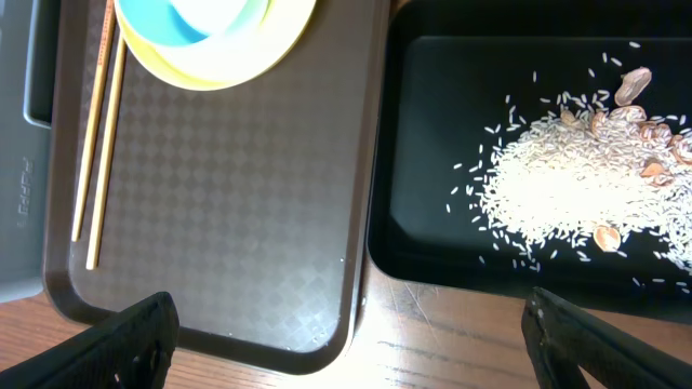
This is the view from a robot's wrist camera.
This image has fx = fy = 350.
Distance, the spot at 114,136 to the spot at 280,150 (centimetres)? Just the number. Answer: 16.6
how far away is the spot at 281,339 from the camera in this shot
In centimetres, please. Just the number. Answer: 29.2
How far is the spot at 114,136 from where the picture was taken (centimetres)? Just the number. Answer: 32.3
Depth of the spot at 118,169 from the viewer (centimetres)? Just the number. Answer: 32.3
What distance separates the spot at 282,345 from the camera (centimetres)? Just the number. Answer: 29.2
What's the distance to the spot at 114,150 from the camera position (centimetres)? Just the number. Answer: 32.3
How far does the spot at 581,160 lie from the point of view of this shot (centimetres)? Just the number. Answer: 24.0
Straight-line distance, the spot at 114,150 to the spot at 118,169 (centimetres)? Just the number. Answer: 1.8
